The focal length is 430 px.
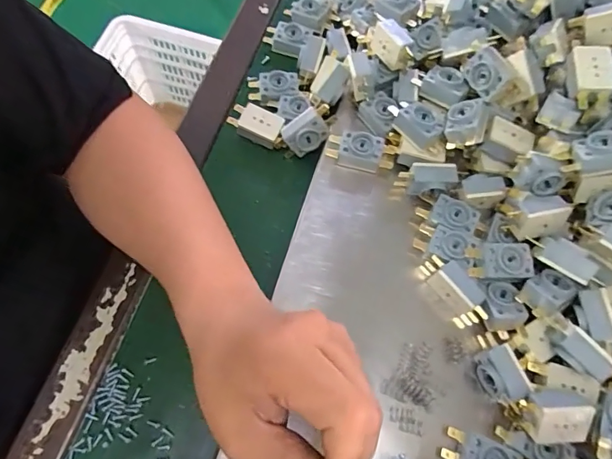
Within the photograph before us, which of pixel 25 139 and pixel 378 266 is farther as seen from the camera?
pixel 378 266

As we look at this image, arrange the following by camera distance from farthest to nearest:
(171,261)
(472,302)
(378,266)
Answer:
(378,266) → (472,302) → (171,261)

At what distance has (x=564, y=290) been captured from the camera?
0.995 ft

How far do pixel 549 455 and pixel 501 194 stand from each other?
190 mm

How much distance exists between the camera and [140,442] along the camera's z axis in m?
0.312

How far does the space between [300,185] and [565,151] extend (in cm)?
21.3

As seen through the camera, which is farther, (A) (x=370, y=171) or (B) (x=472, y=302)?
(A) (x=370, y=171)

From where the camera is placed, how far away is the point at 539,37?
0.338 metres

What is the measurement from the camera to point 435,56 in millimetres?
385

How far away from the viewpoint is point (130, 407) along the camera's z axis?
320 mm

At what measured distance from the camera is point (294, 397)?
7.03 inches

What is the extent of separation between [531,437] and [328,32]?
15.33 inches

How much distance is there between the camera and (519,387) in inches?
11.75

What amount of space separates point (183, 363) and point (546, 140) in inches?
12.98

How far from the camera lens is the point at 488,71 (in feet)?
1.145

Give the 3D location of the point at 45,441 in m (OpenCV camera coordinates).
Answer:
(-0.184, 0.150, 0.309)

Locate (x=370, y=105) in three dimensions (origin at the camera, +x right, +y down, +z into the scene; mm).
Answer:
(57, -110, 382)

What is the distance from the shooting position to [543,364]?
31.1cm

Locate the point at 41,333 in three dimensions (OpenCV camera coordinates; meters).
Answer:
(-0.200, 0.078, 0.330)

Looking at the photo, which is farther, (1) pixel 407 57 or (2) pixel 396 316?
(1) pixel 407 57

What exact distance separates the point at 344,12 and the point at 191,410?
15.92 inches

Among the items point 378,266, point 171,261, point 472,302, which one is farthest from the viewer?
point 378,266

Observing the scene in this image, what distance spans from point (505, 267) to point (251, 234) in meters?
0.204
